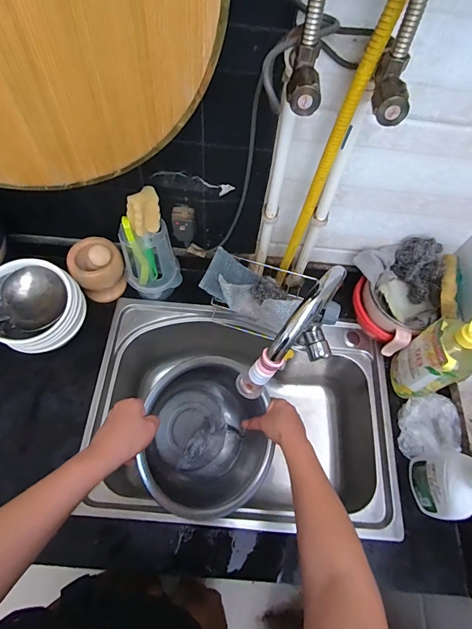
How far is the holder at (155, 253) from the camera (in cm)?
74.0
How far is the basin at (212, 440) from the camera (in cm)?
57.3
